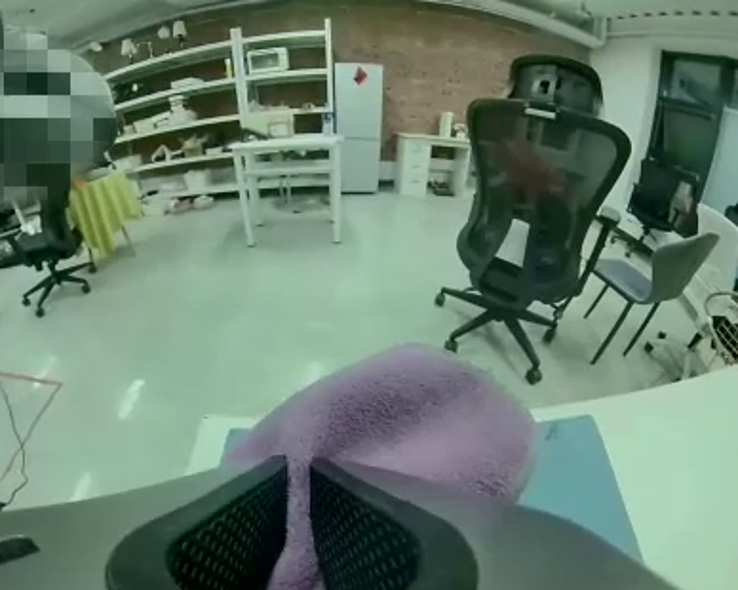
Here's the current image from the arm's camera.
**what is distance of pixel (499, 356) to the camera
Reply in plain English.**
The camera sees pixel (499, 356) at a depth of 1.351 m.

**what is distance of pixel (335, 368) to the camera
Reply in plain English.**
The camera sees pixel (335, 368) at a depth of 1.201 m.

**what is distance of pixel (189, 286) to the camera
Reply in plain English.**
The camera sees pixel (189, 286) at a depth of 1.599 m.

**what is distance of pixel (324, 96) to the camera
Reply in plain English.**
The camera sees pixel (324, 96) at a depth of 3.107 m.

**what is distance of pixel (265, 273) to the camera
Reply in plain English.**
The camera sees pixel (265, 273) at a depth of 1.807 m.

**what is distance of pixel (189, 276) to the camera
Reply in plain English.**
The camera sees pixel (189, 276) at a depth of 1.702 m.

